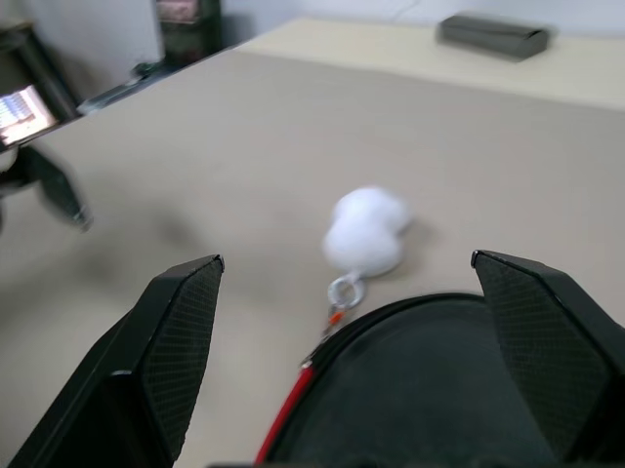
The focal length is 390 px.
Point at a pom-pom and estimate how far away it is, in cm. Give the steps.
Pixel: (370, 229)
Endpoints: (355, 271), (381, 189)
Size in pixels = sqrt((381 - 355)^2 + (271 - 189)^2) = 86 px
True size ≈ 6.7 cm
Distance from the camera = focal length * true size / size in pixels = 390 * 6.7 / 86 = 30.4 cm
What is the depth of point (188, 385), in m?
0.077
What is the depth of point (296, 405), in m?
0.223
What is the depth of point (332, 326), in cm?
26.4
